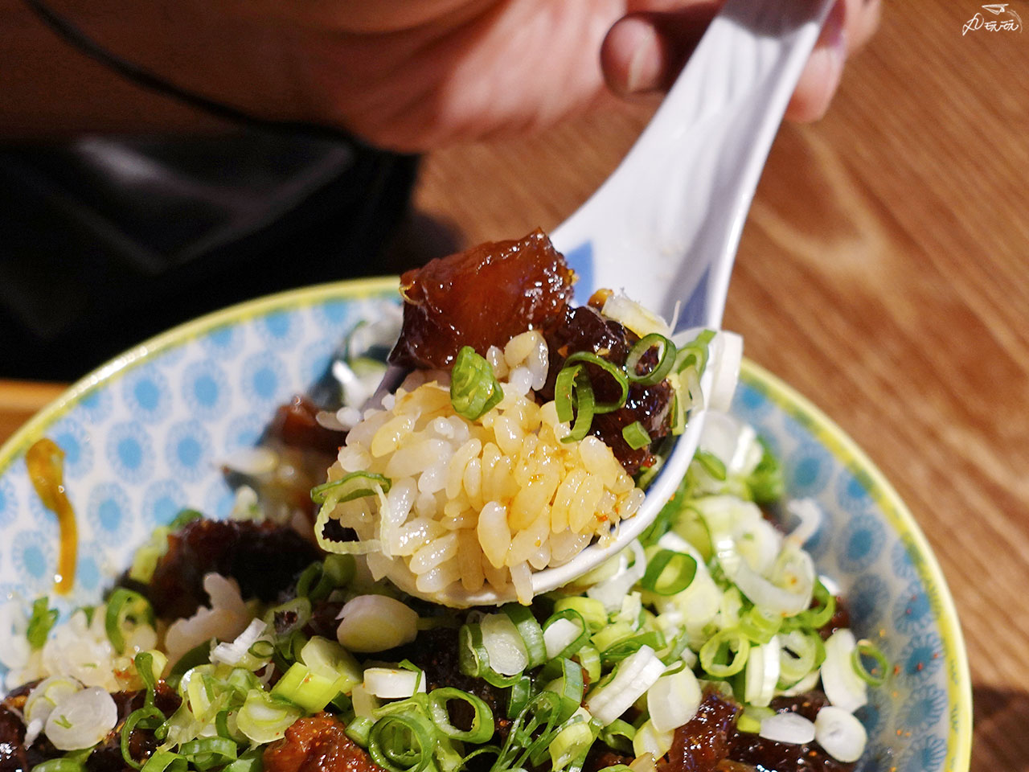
How far is the white scallion piece near x=625, y=684 away from the chopped green onion near x=351, y=487? Tell me briefly.
=> About 5.0 cm.
how wide the cooked white rice near x=480, y=480 is? Tell me briefly.
=> Looks like 4.2 cm.
Determine the physical width of the white scallion piece near x=625, y=684. Tell me briefly.
=> I'd estimate 0.5 cm.
Length of the white scallion piece near x=625, y=684? Tell me briefly.
=> Estimated 1.3 cm.
How far is the oily sauce near x=55, y=503 from where the picture was taken? Tell me briefly.
=> Looks like 20.0 cm.
Straight-line distance, the oily sauce near x=55, y=503 to the cooked white rice near x=480, y=480? Tell me briefly.
=> About 7.8 cm, straight-line.
